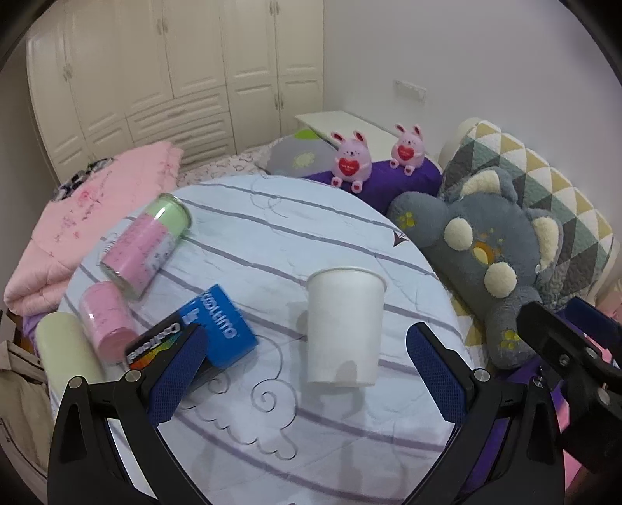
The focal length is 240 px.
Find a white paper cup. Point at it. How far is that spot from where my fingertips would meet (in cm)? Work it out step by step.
Where the fingertips would meet: pixel (305, 318), depth ≈ 13.1 cm
White paper cup: pixel (344, 326), depth ≈ 16.3 cm
Ahead = object depth − fingertip depth = 16.3 − 13.1 = 3.2 cm
Right of the fingertips ≈ 2.8 cm
Down from the fingertips ≈ 1.5 cm
Straight-line distance = √(ahead² + right² + down²) = √(3.2² + 2.8² + 1.5²) = 4.5 cm
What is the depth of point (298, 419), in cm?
16.3
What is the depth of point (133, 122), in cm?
119.4
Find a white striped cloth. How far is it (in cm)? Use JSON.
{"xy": [271, 241], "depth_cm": 29.8}
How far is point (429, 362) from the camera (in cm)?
8.1
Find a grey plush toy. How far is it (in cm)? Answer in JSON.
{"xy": [485, 256], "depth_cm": 50.1}
